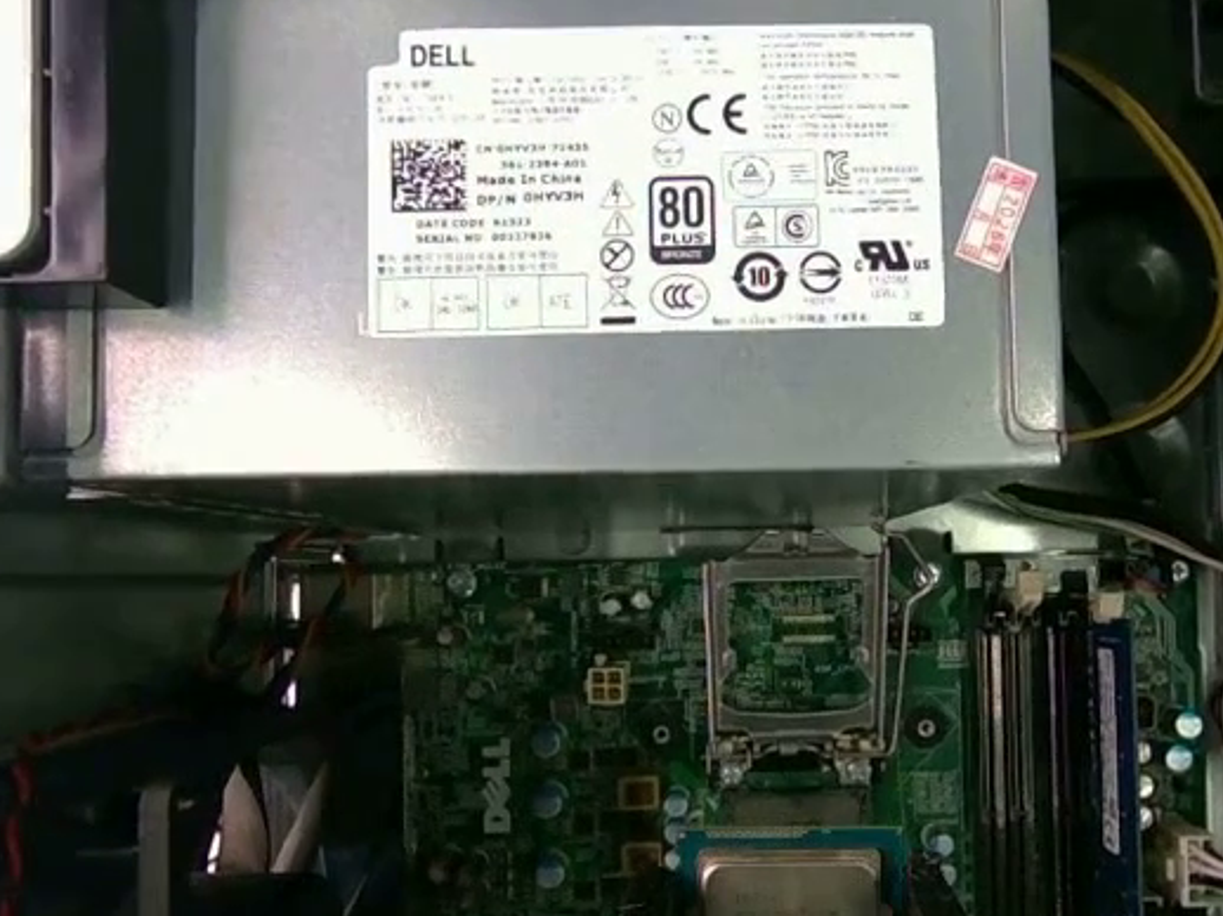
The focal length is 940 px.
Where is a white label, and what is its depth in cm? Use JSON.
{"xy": [607, 178], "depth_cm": 12.6}
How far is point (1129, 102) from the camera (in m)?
0.19
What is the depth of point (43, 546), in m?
0.13
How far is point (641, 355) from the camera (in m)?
0.13
